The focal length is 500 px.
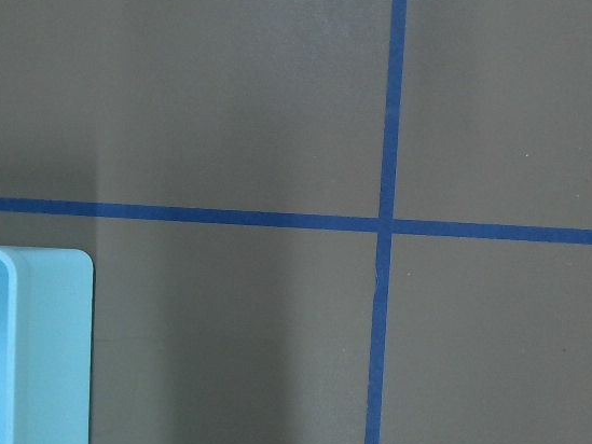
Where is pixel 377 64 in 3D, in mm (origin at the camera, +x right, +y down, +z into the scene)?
(58, -111, 348)

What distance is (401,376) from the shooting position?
13.98 inches

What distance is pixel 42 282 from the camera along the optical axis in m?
0.29

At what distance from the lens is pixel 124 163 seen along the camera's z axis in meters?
0.36

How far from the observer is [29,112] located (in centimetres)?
36.5

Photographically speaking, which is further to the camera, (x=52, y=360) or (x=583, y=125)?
(x=583, y=125)

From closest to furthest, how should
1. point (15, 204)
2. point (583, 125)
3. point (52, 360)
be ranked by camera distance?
point (52, 360), point (583, 125), point (15, 204)

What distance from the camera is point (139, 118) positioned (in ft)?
1.18

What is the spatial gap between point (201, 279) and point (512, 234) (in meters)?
0.22

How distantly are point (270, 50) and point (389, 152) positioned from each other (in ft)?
0.37

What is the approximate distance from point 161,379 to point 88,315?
0.07 meters

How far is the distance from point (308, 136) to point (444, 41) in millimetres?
116

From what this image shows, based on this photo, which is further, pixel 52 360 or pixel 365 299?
pixel 365 299

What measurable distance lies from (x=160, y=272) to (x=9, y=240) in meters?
0.12

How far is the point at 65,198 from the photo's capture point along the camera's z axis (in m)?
0.36

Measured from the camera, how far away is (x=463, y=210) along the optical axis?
0.35 metres

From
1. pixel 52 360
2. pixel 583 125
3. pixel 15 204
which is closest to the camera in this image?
pixel 52 360

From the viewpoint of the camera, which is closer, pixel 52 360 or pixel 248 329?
pixel 52 360

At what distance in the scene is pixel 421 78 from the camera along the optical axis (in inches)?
13.64

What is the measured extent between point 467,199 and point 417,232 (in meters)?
0.04

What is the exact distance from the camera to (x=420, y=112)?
1.140ft

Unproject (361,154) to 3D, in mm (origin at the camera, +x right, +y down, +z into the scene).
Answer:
(47, -48, 351)

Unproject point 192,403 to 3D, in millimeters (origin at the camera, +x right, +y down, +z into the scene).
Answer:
(-75, 132, 365)
